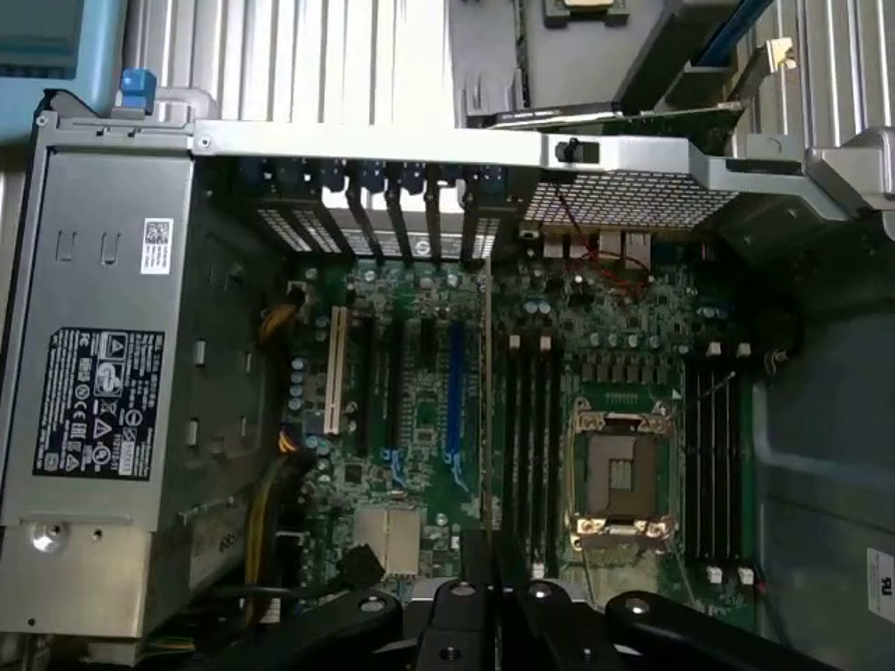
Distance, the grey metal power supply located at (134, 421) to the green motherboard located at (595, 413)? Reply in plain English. About 27.5 cm.
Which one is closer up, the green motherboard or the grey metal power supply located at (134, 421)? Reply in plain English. The grey metal power supply is nearer.
